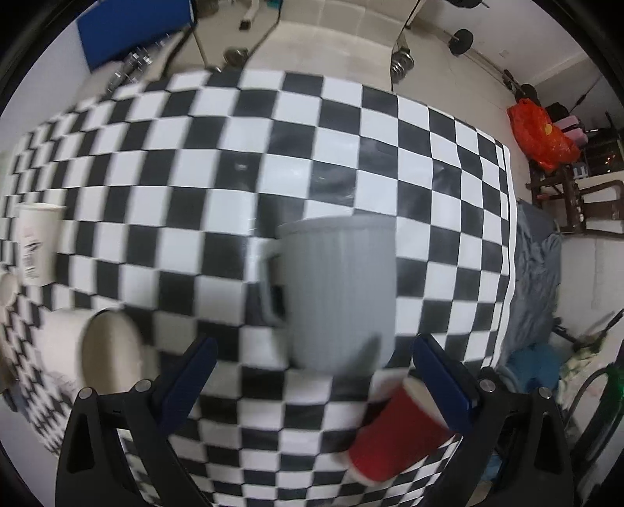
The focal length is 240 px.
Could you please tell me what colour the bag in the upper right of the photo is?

The bag is a bright orange-red.

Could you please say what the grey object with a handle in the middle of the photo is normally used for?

Holding drinks

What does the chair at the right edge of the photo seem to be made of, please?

The chair seems to be made of dark brown wood.

Is it the spot at pixel (497, 329) or the spot at pixel (310, 123) that's farther from the camera?

the spot at pixel (497, 329)

